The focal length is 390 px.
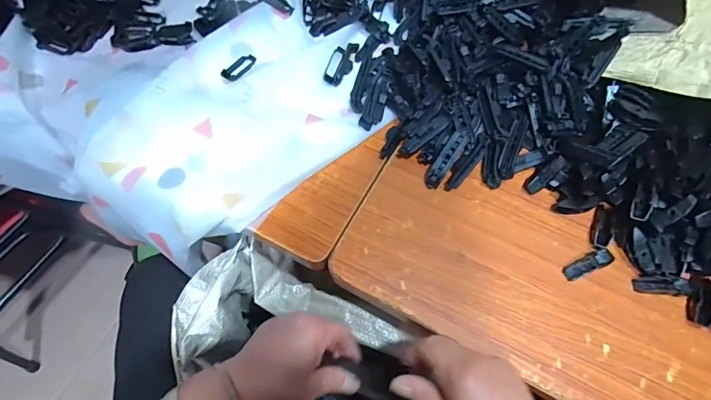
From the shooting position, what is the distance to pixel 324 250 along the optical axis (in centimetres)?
42.2

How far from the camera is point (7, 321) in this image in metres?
0.948

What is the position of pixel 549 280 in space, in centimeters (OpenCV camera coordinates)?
(19.9, 8.3, 39.6)

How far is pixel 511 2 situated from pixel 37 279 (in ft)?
3.925

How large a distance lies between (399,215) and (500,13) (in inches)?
11.16

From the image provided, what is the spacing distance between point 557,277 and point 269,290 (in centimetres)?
34.2

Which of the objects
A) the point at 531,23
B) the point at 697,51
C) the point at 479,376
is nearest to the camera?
the point at 479,376

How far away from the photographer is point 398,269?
407 mm

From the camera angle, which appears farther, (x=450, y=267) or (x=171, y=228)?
(x=171, y=228)

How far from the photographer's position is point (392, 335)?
449 mm

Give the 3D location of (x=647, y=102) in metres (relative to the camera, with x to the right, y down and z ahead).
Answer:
(0.319, -0.106, 0.423)

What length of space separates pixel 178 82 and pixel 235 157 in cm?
12.6

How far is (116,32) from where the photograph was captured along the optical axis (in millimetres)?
562

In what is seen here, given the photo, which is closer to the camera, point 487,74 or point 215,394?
point 215,394

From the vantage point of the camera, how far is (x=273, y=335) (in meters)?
0.343

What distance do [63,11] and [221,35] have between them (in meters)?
0.248

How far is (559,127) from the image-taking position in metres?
0.435

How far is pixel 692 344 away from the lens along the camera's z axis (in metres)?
0.368

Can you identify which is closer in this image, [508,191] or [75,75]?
[508,191]

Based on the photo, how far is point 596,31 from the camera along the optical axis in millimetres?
448

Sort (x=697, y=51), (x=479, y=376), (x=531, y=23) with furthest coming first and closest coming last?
(x=531, y=23) > (x=697, y=51) > (x=479, y=376)

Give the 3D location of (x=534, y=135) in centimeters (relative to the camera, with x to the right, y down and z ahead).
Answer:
(21.0, -7.6, 45.6)

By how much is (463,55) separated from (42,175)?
0.558 m
